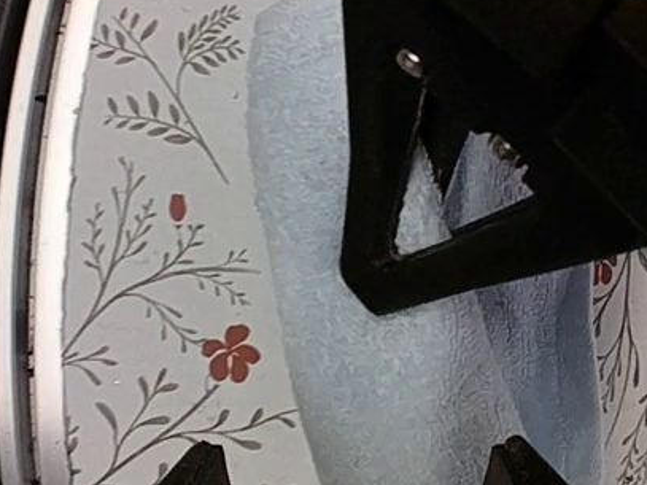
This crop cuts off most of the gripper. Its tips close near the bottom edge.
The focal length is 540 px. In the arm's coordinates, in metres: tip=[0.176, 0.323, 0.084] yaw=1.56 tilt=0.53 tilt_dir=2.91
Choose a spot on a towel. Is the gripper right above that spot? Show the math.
Towel: at (406, 395)
Where the gripper would land: (338, 408)
Error right in the image ≈ 0.015 m
Error up in the image ≈ 0.004 m
Image right, in the arm's axes = (cos(yaw), sin(yaw)) = (cos(1.56), sin(1.56)) = (0.011, 1.000)
Image up, in the arm's axes = (-sin(yaw), cos(yaw)) = (-1.000, 0.011)
Move = error right · image right + error up · image up = 0.015 · (0.011, 1.000) + 0.004 · (-1.000, 0.011) = (-0.004, 0.015) m
New position = tip + move = (0.176, 0.323) + (-0.004, 0.015) = (0.172, 0.338) m
Distance to move = √((-0.004)² + 0.015²) = 0.016 m
Lined up (within 0.02 m)? 0.016 < 0.02, so yes
